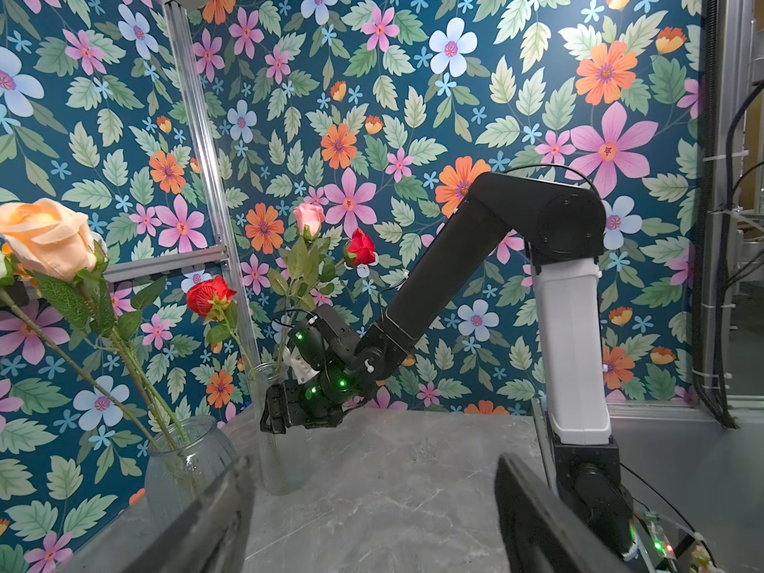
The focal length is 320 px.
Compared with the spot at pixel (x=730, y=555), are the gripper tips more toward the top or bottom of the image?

Top.

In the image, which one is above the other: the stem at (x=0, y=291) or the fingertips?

The stem at (x=0, y=291).

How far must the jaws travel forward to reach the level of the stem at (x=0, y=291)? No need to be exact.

23cm.

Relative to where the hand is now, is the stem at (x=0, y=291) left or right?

Left.

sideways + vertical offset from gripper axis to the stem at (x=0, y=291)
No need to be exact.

Left by 37cm / down by 5cm.

